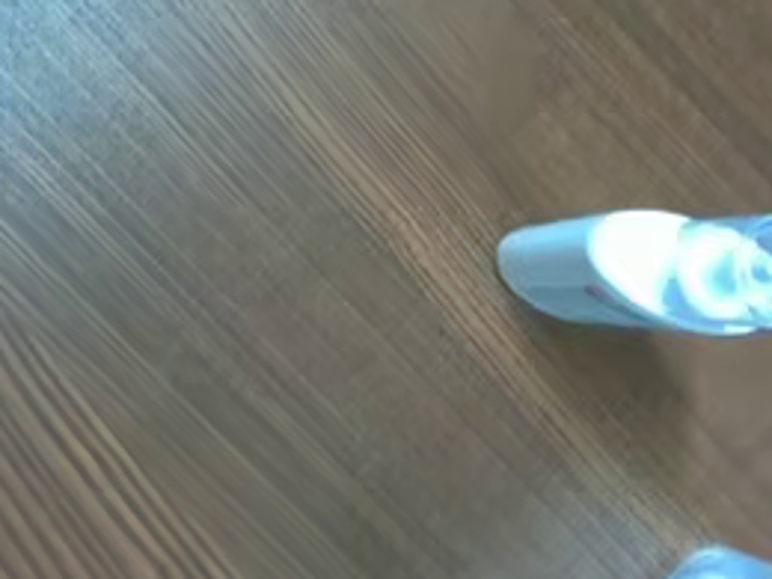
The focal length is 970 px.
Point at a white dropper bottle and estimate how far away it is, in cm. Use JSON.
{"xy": [630, 265], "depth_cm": 28.2}
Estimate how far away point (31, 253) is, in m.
0.343
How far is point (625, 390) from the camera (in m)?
0.378
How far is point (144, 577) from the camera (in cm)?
33.8
